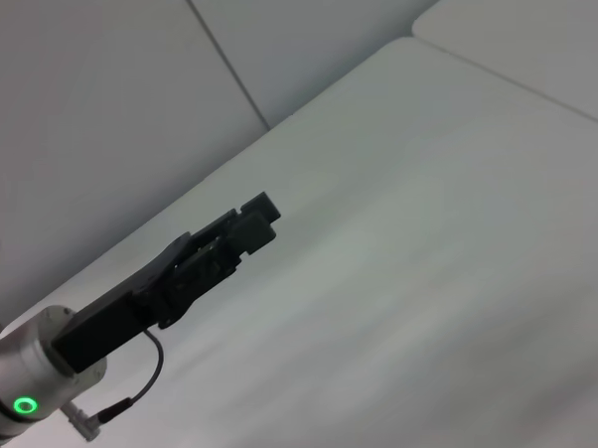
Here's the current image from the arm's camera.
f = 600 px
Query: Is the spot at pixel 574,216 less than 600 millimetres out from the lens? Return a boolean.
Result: true
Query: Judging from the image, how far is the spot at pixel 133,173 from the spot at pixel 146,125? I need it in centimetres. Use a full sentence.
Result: From the spot at pixel 133,173 to the spot at pixel 146,125 it is 6 centimetres.
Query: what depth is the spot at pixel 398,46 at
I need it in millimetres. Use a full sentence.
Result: The spot at pixel 398,46 has a depth from the camera of 694 millimetres.
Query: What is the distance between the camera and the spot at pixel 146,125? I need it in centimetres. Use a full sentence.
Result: The spot at pixel 146,125 lies at roughly 65 centimetres from the camera.
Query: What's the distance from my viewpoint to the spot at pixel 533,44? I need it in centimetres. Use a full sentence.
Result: The depth of the spot at pixel 533,44 is 59 centimetres.
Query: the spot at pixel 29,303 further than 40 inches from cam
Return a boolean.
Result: false
